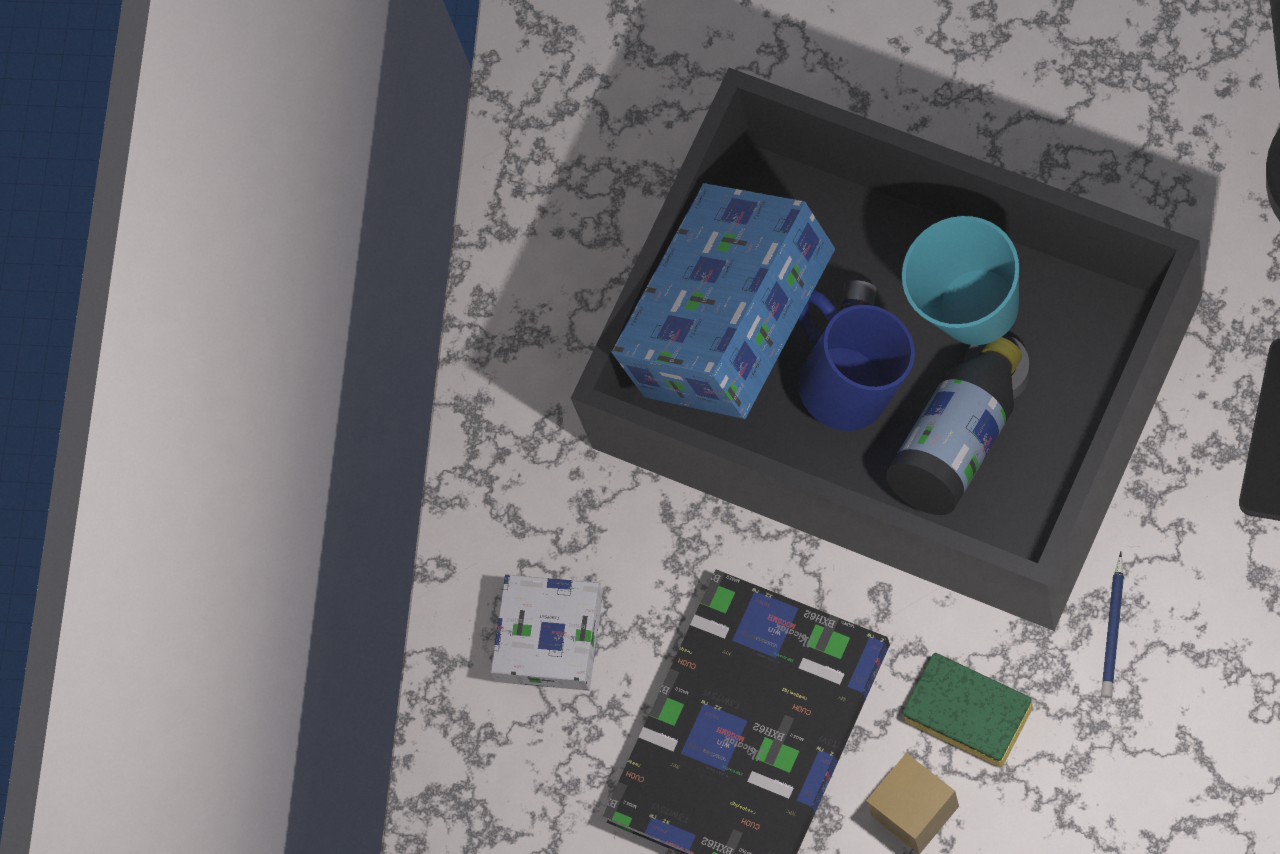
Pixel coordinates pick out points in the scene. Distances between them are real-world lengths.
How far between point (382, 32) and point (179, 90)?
2.168ft

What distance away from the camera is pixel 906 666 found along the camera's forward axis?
3409 millimetres

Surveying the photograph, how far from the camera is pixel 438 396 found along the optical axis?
353.6 cm

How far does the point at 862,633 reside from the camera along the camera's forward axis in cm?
340.0

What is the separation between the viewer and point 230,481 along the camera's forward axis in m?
3.312

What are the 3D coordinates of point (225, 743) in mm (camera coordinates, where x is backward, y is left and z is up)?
(-3333, 316, -241)

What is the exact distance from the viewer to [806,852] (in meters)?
3.370

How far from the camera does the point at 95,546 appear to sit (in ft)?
9.701

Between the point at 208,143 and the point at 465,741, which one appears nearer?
the point at 208,143

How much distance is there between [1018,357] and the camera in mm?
3437

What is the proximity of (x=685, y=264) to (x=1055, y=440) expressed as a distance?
0.327 metres

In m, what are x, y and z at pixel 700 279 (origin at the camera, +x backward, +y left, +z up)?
(-3.384, -0.047, 0.114)

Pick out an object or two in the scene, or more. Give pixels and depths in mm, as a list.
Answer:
- bottle (956,430): 3372 mm
- cube (912,803): 3322 mm

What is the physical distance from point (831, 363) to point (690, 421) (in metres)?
0.168

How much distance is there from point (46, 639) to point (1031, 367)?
0.936 meters

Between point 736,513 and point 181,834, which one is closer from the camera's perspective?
point 181,834

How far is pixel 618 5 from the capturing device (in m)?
3.630
